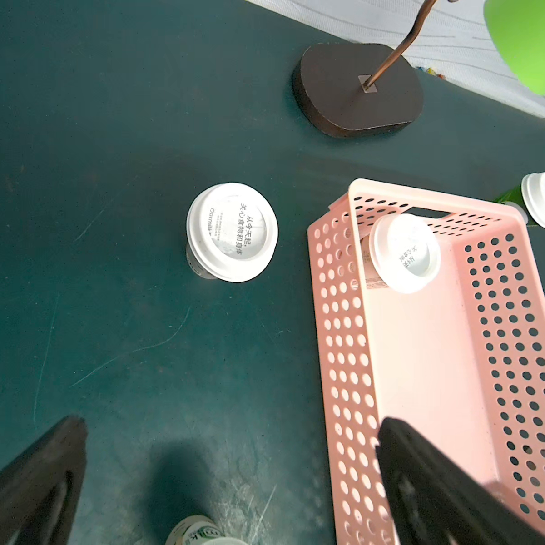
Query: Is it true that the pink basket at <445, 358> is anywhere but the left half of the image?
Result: Yes
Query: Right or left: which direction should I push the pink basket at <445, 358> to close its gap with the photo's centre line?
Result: Left
